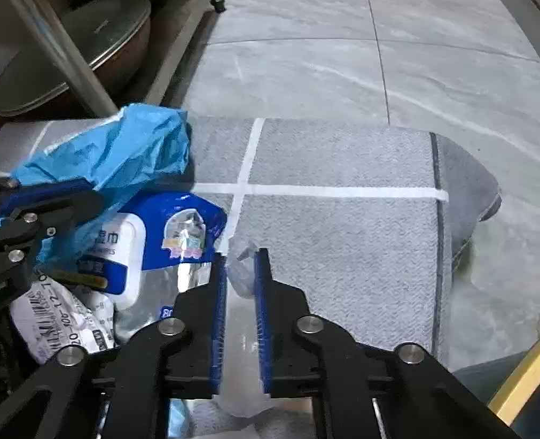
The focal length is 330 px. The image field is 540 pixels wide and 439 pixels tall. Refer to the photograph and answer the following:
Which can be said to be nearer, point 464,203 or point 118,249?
point 118,249

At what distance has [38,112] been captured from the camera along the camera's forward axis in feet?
1.152

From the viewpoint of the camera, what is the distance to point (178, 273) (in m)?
0.179

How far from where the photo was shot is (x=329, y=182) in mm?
215

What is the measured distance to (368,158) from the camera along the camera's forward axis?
21.7 cm

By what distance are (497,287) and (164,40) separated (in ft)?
2.268

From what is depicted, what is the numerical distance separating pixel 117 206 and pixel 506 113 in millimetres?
642

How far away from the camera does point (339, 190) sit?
8.30 inches

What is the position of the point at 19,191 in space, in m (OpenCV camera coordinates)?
(-0.133, -0.011, 0.138)

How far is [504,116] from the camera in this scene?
0.477 m

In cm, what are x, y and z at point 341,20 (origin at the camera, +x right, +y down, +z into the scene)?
(17.7, -46.0, 65.8)

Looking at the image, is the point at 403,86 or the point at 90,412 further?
the point at 403,86

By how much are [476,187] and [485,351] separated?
0.237 meters

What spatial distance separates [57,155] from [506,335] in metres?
0.543

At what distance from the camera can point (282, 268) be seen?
0.643 ft

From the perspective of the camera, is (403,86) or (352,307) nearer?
(352,307)

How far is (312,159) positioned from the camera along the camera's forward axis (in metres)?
0.225
